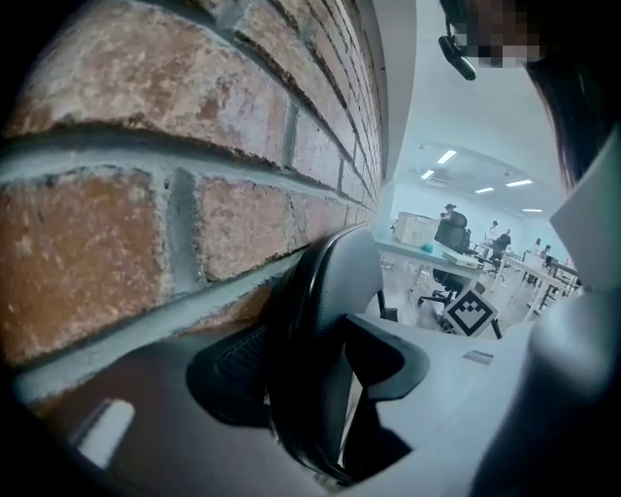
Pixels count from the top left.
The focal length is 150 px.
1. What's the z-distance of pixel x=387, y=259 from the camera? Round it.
287 centimetres from the camera.
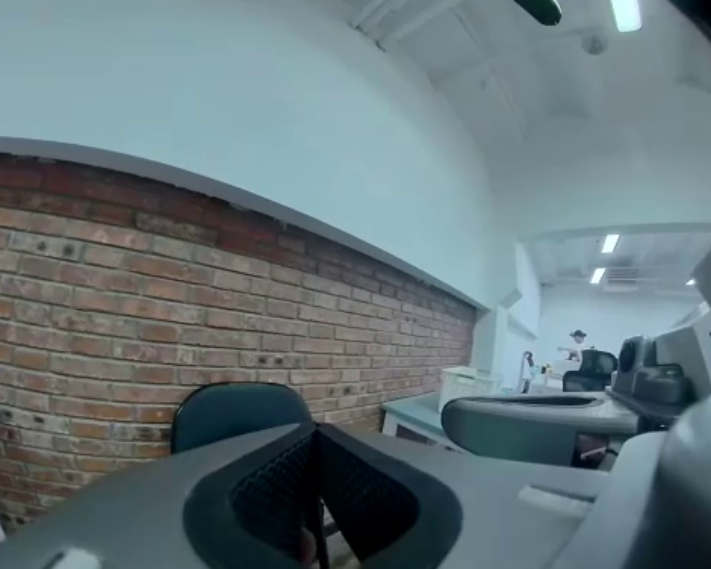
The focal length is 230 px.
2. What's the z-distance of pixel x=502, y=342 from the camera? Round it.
202 centimetres from the camera.
